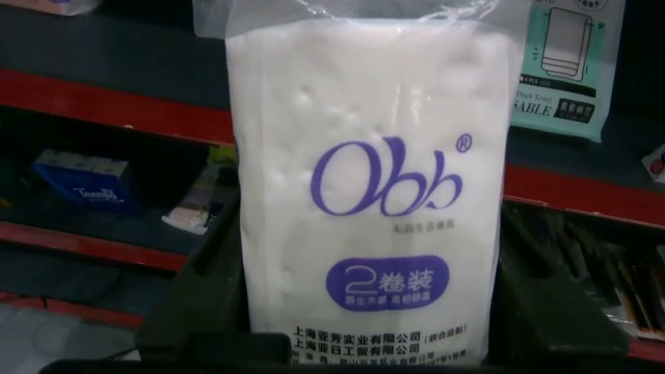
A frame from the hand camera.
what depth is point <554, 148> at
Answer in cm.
Approximately 39.0 cm
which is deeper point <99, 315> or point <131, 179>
Point <99, 315>
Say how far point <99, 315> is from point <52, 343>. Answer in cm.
Approximately 15.8 cm
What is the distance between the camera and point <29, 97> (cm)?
Approximately 38.6 cm
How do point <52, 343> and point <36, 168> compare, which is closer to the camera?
Point <36, 168>
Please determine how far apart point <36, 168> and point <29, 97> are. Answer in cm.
Approximately 35.3 cm
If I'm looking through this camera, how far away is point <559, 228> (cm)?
Approximately 78.8 cm
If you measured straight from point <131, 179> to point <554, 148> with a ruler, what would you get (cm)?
Approximately 71.3 cm
